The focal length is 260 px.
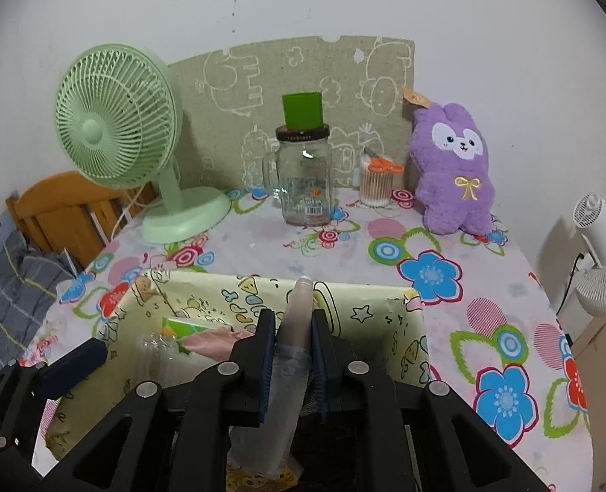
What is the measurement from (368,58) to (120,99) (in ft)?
1.198

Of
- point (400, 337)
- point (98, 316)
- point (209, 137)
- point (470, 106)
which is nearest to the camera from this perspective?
point (400, 337)

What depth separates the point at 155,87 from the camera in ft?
0.725

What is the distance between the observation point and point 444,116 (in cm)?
33.9

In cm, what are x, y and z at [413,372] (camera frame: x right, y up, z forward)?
(5.6, -6.3, 11.2)

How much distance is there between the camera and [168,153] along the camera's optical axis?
28.8 centimetres

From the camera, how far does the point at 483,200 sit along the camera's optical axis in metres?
0.311

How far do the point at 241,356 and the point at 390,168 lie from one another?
0.334 m

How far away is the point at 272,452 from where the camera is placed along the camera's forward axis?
0.267ft

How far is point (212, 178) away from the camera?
50.8 cm

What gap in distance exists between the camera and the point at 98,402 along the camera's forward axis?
105 mm

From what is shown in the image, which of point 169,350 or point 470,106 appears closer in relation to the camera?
point 169,350

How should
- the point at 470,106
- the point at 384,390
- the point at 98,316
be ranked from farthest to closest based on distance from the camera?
the point at 470,106
the point at 98,316
the point at 384,390

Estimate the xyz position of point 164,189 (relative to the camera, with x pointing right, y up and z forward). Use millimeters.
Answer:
(-231, 96, 390)

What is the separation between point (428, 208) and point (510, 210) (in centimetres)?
30.1

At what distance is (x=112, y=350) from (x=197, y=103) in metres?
0.448

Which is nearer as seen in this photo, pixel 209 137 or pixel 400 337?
pixel 400 337

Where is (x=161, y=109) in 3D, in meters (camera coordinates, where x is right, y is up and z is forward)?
(-0.160, 0.158, 0.241)

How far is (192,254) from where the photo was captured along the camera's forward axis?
0.350m

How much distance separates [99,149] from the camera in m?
0.238

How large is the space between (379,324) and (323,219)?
230mm

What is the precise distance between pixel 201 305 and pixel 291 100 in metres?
0.258
